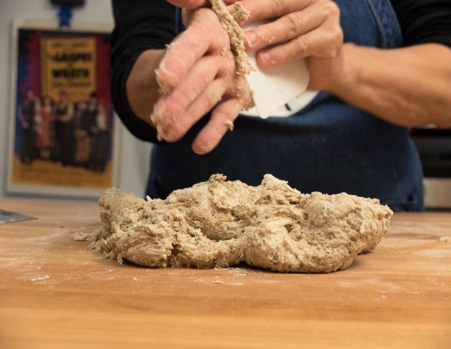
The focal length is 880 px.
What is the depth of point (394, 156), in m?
2.134
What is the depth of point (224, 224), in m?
1.519
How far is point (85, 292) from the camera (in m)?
1.265
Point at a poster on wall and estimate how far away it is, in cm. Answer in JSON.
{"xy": [61, 113], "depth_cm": 337.7}
